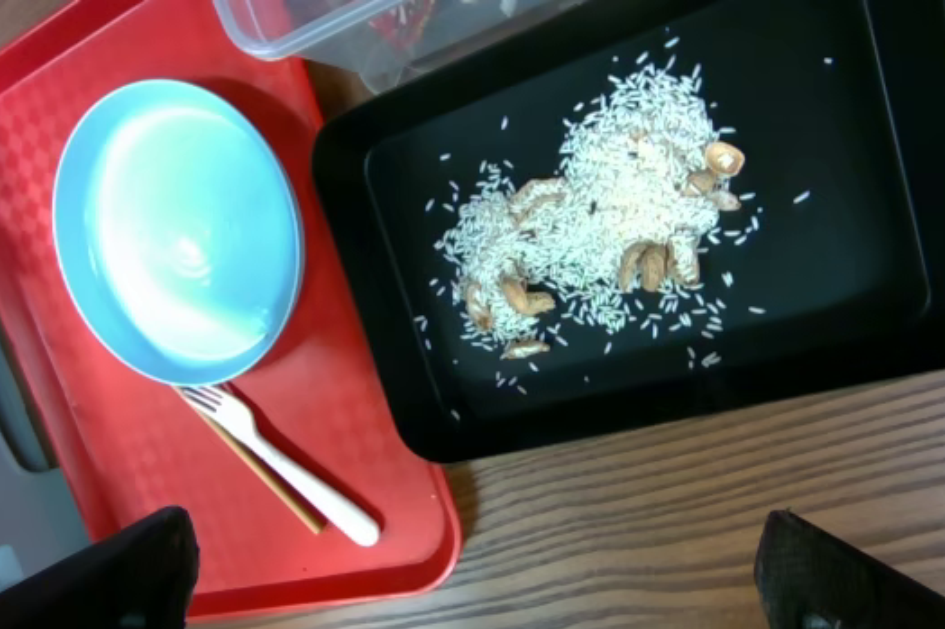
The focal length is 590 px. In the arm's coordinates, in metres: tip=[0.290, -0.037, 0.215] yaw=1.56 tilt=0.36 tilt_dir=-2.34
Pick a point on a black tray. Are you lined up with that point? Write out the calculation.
Black tray: pixel (868, 269)
Where the gripper would land: (592, 316)
Gap right in the image ~ 0.124 m
Gap up in the image ~ 0.028 m
Image right, in the arm's axes = (cos(yaw), sin(yaw)) = (cos(1.56), sin(1.56)) = (0.011, 1.000)
Image up, in the arm's axes = (-sin(yaw), cos(yaw)) = (-1.000, 0.011)
Move = gap right * image right + gap up * image up = 0.124 * (0.011, 1.000) + 0.028 * (-1.000, 0.011) = (-0.027, 0.124) m
Target = tip + move = (0.290, -0.037) + (-0.027, 0.124) = (0.263, 0.087) m
Distance to move = sqrt((-0.027)**2 + 0.124**2) = 0.127 m
Lined up (within 0.02 m)? 0.127 >= 0.02, so no
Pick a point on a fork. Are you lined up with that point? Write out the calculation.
Fork: pixel (211, 399)
Where the gripper would land: (592, 316)
Gap right in the image ~ -0.245 m
Gap up in the image ~ -0.068 m
Image right, in the arm's axes = (cos(yaw), sin(yaw)) = (cos(1.56), sin(1.56)) = (0.011, 1.000)
Image up, in the arm's axes = (-sin(yaw), cos(yaw)) = (-1.000, 0.011)
Move = gap right * image right + gap up * image up = -0.245 * (0.011, 1.000) + (-0.068) * (-1.000, 0.011) = (0.065, -0.246) m
Target = tip + move = (0.290, -0.037) + (0.065, -0.246) = (0.355, -0.283) m
Distance to move = sqrt(0.065**2 + (-0.246)**2) = 0.254 m
Lined up (within 0.02 m)? 0.254 >= 0.02, so no
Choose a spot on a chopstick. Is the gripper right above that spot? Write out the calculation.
Chopstick: pixel (314, 523)
Where the gripper would land: (592, 316)
Gap right in the image ~ -0.172 m
Gap up in the image ~ -0.146 m
Image right, in the arm's axes = (cos(yaw), sin(yaw)) = (cos(1.56), sin(1.56)) = (0.011, 1.000)
Image up, in the arm's axes = (-sin(yaw), cos(yaw)) = (-1.000, 0.011)
Move = gap right * image right + gap up * image up = -0.172 * (0.011, 1.000) + (-0.146) * (-1.000, 0.011) = (0.144, -0.174) m
Target = tip + move = (0.290, -0.037) + (0.144, -0.174) = (0.434, -0.211) m
Distance to move = sqrt(0.144**2 + (-0.174)**2) = 0.226 m
Lined up (within 0.02 m)? 0.226 >= 0.02, so no
